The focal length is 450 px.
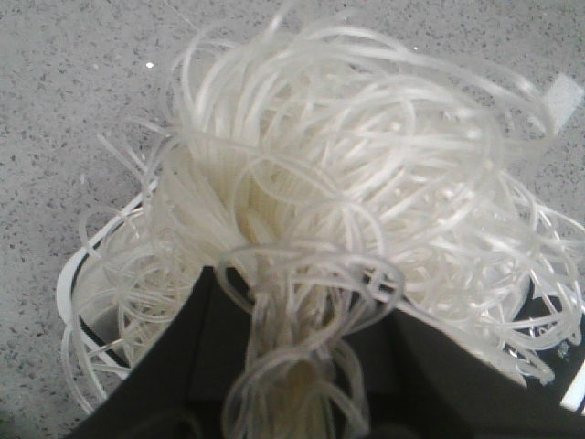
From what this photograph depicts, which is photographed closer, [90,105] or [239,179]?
[239,179]

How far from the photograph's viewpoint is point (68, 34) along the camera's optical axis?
22.7cm

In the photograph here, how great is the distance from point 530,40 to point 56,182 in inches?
10.39

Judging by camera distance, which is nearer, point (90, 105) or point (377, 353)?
point (377, 353)

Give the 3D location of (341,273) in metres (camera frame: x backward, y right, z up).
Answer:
(-0.101, 0.011, -0.017)

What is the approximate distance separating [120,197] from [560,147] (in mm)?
226

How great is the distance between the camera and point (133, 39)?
0.231m

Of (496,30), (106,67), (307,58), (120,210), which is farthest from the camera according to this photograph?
(496,30)

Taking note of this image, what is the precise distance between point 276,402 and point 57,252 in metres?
0.150

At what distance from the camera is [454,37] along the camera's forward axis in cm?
25.5

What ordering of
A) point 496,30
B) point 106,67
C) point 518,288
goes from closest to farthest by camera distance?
1. point 518,288
2. point 106,67
3. point 496,30

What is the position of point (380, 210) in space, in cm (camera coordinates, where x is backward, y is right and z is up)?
(-12.4, 2.4, -0.3)

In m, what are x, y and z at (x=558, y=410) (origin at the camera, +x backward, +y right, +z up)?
(-0.067, 0.040, -0.032)

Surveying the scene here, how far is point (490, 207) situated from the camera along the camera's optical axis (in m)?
0.153

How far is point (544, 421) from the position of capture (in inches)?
2.50

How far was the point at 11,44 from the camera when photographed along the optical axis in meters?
0.222

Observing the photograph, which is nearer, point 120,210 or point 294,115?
point 294,115

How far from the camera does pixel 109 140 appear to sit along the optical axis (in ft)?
0.699

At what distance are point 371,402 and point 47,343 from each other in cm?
15.6

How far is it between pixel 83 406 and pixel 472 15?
277mm

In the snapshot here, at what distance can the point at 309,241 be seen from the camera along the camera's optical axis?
0.356 ft

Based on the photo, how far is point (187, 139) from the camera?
5.25 inches

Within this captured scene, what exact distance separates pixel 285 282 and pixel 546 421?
5.3cm
